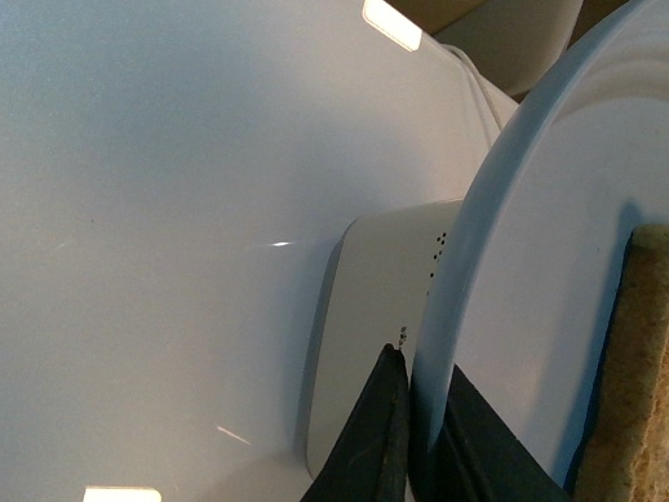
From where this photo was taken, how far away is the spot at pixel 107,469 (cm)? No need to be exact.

I'd estimate 35 centimetres.

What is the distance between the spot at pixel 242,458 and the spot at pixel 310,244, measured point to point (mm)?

roughly 186 millimetres

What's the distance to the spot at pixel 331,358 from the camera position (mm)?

Estimated at 427 millimetres.

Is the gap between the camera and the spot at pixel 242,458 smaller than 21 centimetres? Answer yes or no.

no

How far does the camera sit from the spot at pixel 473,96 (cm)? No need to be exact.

63 centimetres from the camera.

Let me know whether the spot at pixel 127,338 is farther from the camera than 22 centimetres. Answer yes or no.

yes

